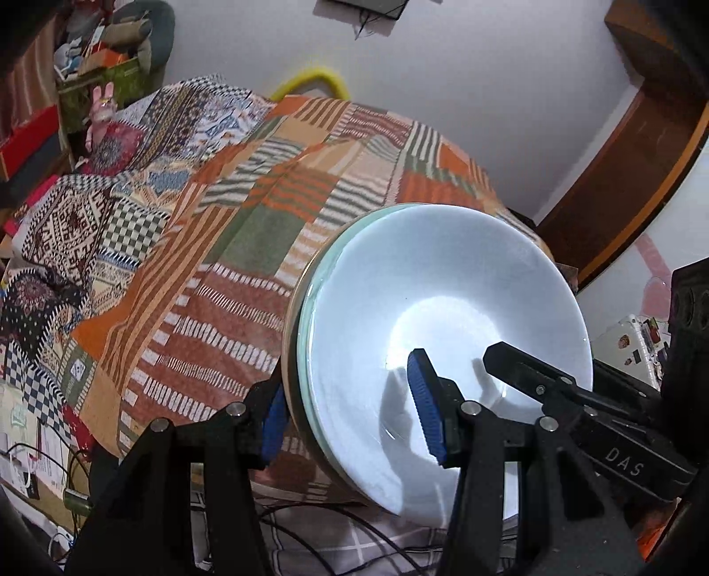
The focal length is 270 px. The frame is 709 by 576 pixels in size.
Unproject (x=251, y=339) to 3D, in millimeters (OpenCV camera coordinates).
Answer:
(-94, 48, 231)

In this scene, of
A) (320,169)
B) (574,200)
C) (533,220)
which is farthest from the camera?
(533,220)

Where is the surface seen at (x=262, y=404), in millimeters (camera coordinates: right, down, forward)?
(-30, 38, 78)

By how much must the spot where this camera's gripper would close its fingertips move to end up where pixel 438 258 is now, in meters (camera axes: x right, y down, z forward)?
(0.044, -0.050, 0.010)

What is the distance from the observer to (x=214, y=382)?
19.6cm

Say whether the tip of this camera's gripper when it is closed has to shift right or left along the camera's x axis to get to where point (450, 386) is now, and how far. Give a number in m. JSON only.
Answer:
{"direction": "right", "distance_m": 0.035}

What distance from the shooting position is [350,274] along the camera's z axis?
0.353ft

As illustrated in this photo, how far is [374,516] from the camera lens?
0.17 metres

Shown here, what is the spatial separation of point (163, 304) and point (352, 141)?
0.48m

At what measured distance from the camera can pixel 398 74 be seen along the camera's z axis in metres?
1.15

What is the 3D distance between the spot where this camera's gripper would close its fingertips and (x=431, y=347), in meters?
0.04

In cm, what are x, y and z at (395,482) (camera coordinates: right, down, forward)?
(1.5, 7.4, 8.3)

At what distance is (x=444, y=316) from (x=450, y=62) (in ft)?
5.38

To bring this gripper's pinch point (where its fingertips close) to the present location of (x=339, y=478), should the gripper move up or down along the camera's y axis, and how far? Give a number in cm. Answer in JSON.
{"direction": "down", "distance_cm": 3.3}

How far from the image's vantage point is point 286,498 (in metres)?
0.16

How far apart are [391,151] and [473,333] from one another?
0.56m

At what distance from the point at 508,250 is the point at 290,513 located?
0.28 meters

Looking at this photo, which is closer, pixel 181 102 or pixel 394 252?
pixel 394 252

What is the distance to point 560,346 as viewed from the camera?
0.12m

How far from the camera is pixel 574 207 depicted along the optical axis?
1.65 m

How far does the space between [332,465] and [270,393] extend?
32mm

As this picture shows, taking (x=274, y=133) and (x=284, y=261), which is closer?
(x=284, y=261)

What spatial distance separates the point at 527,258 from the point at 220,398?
24.1cm

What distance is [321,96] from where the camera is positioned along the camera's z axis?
1.23 metres

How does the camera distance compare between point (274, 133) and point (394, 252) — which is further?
point (274, 133)

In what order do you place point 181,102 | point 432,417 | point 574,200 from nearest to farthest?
point 432,417 < point 181,102 < point 574,200

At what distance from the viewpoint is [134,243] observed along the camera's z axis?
0.37 m
